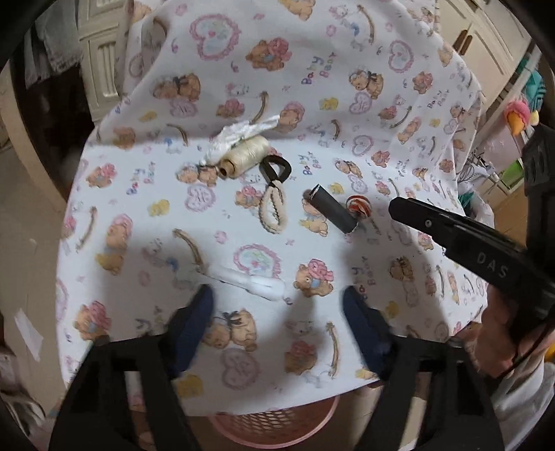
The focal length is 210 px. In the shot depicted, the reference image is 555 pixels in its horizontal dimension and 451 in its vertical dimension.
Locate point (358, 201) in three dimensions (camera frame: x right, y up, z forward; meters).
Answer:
(0.076, 0.028, 0.185)

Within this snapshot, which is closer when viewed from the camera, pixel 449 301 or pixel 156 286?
pixel 156 286

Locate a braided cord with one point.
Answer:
(274, 194)

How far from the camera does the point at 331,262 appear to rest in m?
0.167

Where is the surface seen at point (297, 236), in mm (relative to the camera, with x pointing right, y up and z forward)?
(17, -4, 171)

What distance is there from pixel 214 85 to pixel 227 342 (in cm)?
18.1

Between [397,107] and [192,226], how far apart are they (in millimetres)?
240

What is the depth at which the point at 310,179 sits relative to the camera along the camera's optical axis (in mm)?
208

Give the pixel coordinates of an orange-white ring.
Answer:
(359, 205)

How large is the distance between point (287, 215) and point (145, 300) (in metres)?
0.127

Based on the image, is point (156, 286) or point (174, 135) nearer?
point (156, 286)

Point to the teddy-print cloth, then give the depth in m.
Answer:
(312, 104), 0.174 m

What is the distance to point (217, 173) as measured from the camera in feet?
0.592

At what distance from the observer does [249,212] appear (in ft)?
0.556

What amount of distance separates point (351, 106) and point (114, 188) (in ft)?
0.775

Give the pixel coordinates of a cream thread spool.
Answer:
(245, 158)

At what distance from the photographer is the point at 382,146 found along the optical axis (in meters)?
0.243

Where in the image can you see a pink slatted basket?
(274,427)

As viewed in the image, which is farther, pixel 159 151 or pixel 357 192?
pixel 357 192

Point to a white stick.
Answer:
(250, 282)

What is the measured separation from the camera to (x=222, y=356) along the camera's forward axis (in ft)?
0.370

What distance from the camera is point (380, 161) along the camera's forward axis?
10.45 inches

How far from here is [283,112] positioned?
0.177 m
